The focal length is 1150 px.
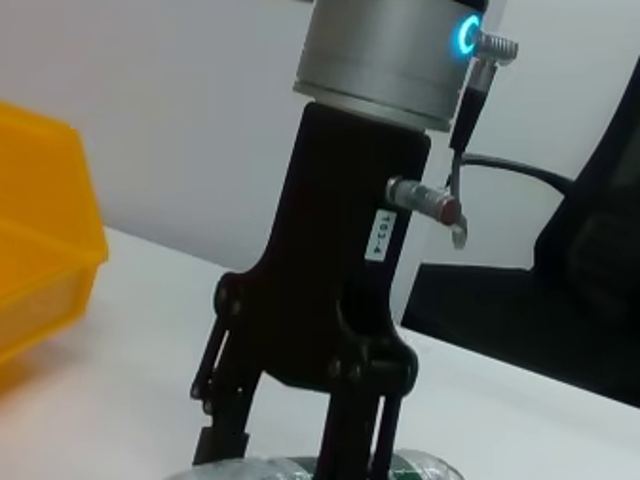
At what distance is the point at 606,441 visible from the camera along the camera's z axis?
72.7 centimetres

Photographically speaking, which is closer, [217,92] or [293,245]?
[293,245]

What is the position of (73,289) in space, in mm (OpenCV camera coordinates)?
(-123, 25, 577)

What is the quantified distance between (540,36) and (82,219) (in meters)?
2.084

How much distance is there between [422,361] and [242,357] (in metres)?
0.374

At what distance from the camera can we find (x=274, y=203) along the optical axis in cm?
88.0

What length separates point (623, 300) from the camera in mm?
2254

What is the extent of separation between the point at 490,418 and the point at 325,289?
0.346m

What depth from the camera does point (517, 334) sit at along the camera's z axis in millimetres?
2002

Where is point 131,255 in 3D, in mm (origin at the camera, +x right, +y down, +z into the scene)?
(-133, 11, 817)

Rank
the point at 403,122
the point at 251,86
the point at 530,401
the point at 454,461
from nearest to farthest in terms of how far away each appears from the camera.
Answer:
the point at 403,122 < the point at 454,461 < the point at 530,401 < the point at 251,86

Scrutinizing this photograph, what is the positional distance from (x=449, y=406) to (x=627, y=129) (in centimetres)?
174.1

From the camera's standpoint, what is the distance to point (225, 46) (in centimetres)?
85.1

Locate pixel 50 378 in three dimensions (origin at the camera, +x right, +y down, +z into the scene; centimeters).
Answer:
(-13.6, 7.0, 58.1)

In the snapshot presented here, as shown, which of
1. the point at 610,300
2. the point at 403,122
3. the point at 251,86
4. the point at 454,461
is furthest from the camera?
the point at 610,300

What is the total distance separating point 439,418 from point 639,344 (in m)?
1.504

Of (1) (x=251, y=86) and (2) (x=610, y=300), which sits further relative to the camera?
(2) (x=610, y=300)

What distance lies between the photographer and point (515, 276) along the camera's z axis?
2.368 m

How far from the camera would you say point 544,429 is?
0.714 metres

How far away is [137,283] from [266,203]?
0.515 ft

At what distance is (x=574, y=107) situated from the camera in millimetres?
2578

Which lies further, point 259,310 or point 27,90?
point 27,90

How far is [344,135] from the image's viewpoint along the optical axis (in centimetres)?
37.9
